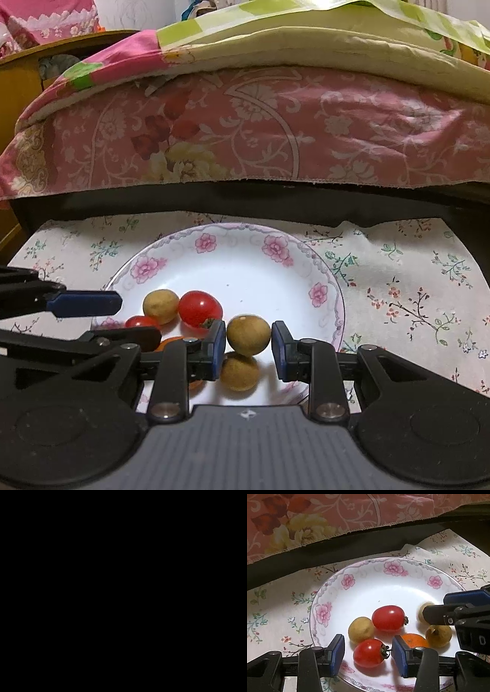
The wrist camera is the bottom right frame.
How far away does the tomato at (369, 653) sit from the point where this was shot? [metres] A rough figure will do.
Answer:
Approx. 0.17 m
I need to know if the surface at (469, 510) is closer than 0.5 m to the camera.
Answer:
Yes
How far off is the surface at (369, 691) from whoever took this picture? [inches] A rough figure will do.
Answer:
Approx. 5 in
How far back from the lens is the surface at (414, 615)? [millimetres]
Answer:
Approx. 229 mm
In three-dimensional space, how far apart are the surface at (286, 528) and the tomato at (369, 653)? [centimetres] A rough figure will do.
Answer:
Approx. 18 cm
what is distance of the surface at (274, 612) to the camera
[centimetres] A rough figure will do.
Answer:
Approx. 23 cm
